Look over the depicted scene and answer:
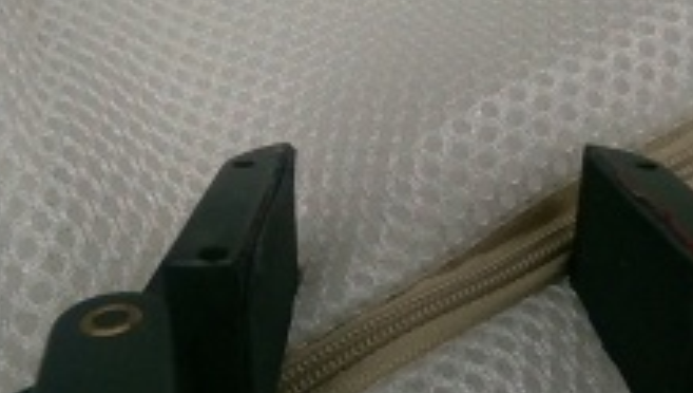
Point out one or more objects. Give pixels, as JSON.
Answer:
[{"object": "zipper", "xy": [685, 156]}]

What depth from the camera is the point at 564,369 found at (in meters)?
0.087

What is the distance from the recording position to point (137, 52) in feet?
0.389

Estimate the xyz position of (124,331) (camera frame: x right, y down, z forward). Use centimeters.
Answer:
(-2.1, 1.3, 6.6)

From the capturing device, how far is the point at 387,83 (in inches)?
4.32

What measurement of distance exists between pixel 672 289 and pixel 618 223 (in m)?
0.013

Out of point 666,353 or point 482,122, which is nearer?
point 666,353

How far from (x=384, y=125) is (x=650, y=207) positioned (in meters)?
0.041

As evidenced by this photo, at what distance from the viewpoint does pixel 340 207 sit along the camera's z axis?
9.8 centimetres

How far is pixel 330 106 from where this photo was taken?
110 millimetres

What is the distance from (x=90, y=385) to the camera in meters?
0.060

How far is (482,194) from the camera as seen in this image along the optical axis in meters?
0.095

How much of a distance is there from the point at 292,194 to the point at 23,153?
0.125 feet

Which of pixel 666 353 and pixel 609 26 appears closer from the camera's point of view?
pixel 666 353

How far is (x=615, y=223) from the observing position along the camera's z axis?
0.270 feet

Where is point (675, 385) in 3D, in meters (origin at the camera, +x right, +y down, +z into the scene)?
(0.034, 0.020, 0.071)
